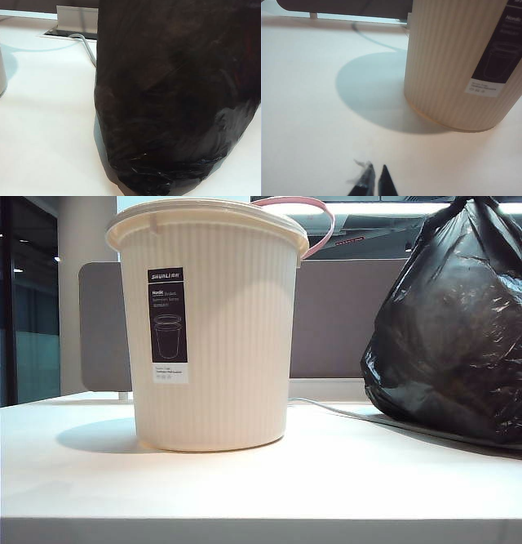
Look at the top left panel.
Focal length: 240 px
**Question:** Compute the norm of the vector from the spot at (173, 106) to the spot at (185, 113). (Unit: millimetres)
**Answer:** 13 millimetres

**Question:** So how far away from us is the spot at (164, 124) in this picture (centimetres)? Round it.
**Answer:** 22 centimetres

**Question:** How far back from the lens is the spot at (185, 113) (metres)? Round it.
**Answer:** 0.22 metres

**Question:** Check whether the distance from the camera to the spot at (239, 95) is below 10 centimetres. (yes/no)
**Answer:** no

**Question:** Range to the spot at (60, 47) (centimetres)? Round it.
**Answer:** 57 centimetres

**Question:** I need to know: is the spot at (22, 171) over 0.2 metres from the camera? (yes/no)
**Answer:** yes

